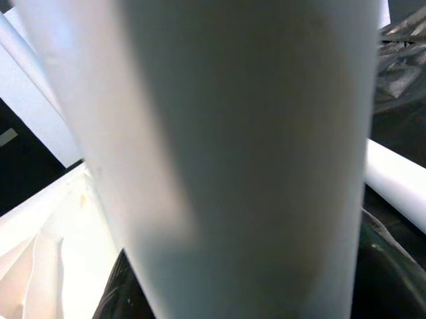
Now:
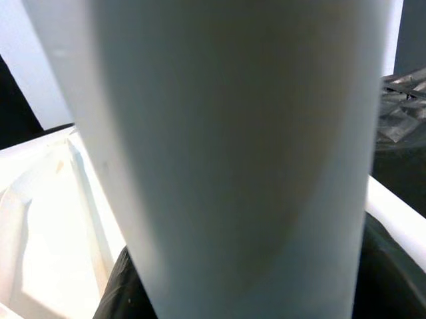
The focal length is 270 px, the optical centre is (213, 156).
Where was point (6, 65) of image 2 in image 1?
out of view
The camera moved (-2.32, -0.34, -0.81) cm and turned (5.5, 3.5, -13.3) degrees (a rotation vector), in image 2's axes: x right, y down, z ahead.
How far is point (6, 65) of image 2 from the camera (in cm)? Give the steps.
Same point in image 1: out of view, so can't triangulate
Estimated depth ≈ 46.2 cm
